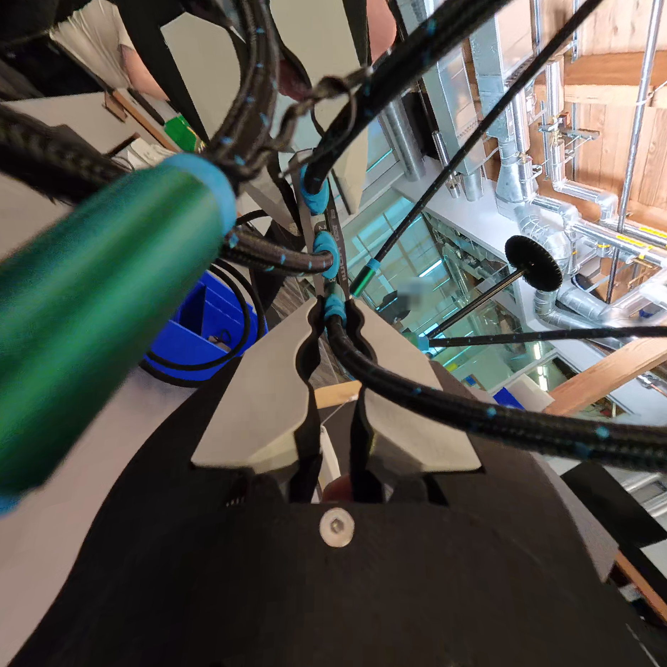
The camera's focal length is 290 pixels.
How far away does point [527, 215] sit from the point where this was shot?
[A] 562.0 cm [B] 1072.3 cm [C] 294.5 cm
[C] 294.5 cm
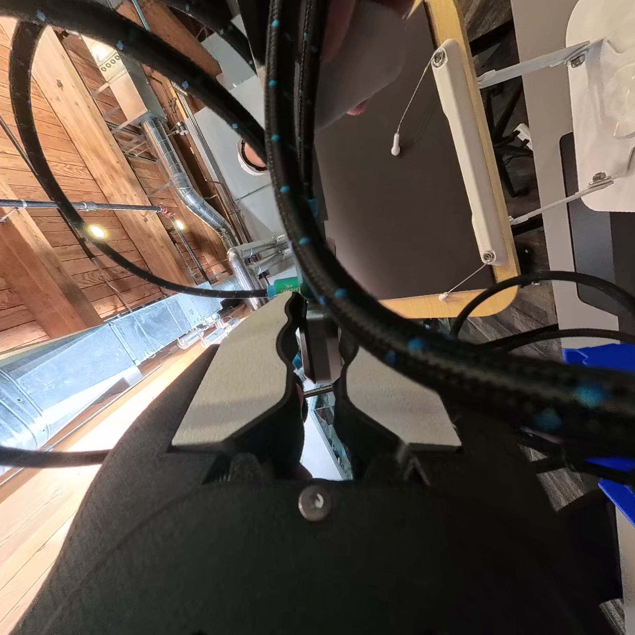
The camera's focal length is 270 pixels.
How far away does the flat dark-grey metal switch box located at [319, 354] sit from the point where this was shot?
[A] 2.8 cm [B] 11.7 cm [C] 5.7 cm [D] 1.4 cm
[B] 11.7 cm
